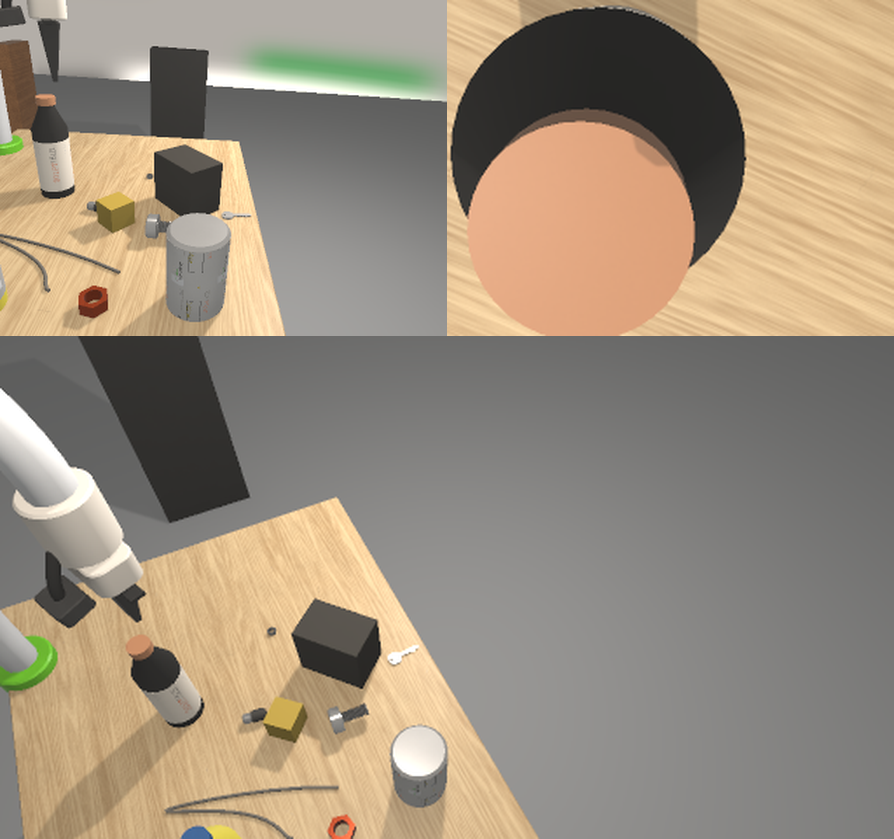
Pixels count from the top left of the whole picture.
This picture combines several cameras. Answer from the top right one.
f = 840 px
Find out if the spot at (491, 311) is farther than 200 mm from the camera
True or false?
true

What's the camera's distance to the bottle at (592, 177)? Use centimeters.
10.9

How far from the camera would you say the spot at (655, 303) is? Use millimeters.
113

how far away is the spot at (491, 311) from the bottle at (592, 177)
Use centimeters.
20.8

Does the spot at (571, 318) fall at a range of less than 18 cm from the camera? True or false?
true

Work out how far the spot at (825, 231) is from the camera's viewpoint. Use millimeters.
303

